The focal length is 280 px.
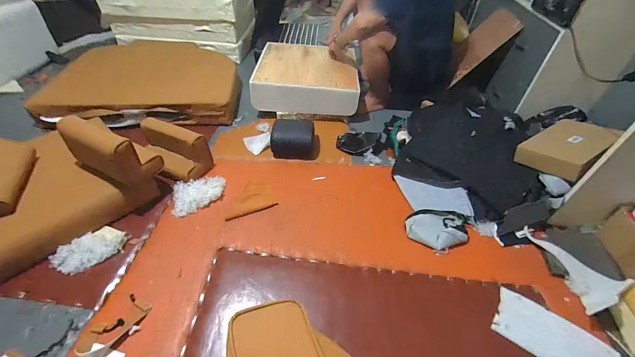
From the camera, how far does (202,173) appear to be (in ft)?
3.708

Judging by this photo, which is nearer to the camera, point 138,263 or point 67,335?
point 67,335

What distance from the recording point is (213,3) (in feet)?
5.863

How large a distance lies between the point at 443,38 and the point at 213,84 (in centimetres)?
145.4

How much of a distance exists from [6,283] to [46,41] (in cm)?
196.0

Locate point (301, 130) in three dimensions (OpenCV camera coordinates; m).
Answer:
(-0.068, -0.207, 1.211)

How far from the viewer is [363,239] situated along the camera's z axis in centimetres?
98.0

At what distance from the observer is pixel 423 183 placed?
1050 millimetres

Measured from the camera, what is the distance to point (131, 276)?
2.800 ft

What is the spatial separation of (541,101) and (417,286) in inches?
38.26

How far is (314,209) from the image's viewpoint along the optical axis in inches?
41.82

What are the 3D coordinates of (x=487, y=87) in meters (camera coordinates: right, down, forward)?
(0.924, -0.494, 1.545)

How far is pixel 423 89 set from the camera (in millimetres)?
1478

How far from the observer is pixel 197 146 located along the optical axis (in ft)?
3.617

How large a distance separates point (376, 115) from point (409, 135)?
0.817ft

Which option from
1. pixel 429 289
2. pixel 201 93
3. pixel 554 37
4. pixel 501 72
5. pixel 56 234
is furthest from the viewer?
pixel 201 93

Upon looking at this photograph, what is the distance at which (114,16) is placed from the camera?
6.262ft

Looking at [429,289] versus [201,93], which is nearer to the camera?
[429,289]

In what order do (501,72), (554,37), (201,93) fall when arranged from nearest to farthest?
1. (554,37)
2. (501,72)
3. (201,93)

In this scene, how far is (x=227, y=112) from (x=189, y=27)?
98.6 cm

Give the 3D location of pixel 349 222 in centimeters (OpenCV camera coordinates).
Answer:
(11.7, 15.9, 103.0)

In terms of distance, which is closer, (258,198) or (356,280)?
(356,280)

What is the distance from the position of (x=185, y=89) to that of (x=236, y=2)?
0.664m
